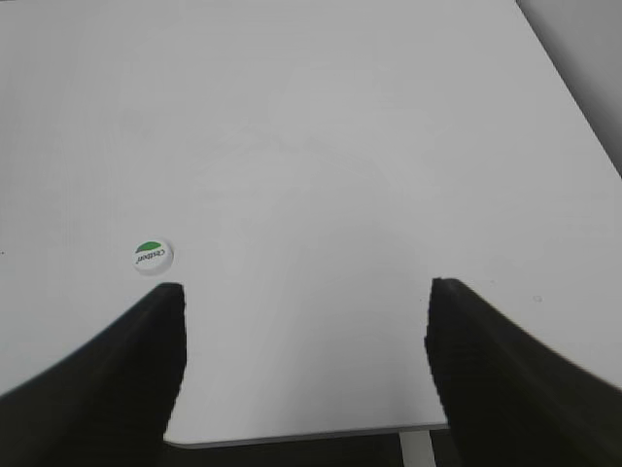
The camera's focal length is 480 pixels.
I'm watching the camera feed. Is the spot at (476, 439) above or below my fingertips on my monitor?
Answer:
In the frame, the spot at (476, 439) is below the fingertips.
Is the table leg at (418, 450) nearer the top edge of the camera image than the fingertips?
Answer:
No.
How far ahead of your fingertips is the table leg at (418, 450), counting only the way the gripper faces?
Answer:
13.6 centimeters ahead.
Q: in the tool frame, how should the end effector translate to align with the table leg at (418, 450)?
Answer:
That's 7.9 centimeters to the right and 21.5 centimeters down.
